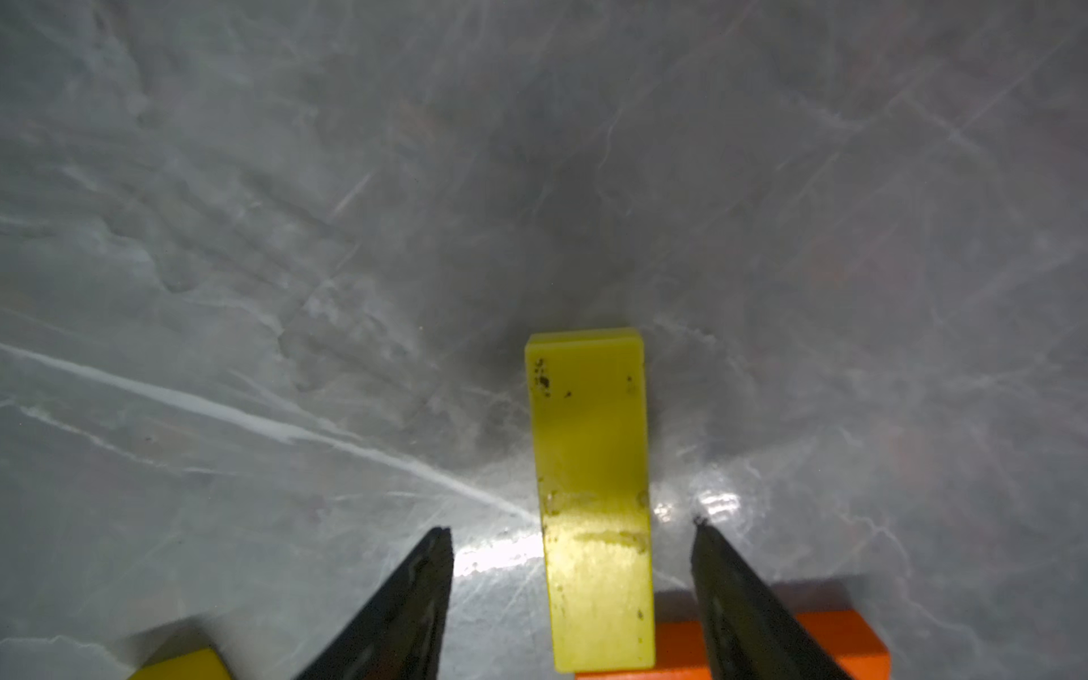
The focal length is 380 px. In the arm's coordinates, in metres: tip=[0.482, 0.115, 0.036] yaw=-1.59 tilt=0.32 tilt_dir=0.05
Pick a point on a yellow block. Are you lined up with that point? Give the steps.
Yellow block: at (591, 471)
Where the gripper would land: (557, 538)
Gap right in the image ≈ 0.009 m
Gap up in the image ≈ 0.018 m
Image right, in the arm's axes = (cos(yaw), sin(yaw)) = (cos(-1.59), sin(-1.59)) = (-0.019, -1.000)
Image up, in the arm's axes = (-sin(yaw), cos(yaw)) = (1.000, -0.019)
Move = gap right · image right + gap up · image up = 0.009 · (-0.019, -1.000) + 0.018 · (1.000, -0.019) = (0.018, -0.009) m
New position = tip + move = (0.482, 0.115) + (0.018, -0.009) = (0.500, 0.106) m
Distance to move = √(0.018² + (-0.009)²) = 0.02012 m
Lined up (within 0.02 m)? 0.02012 ≥ 0.02, so no
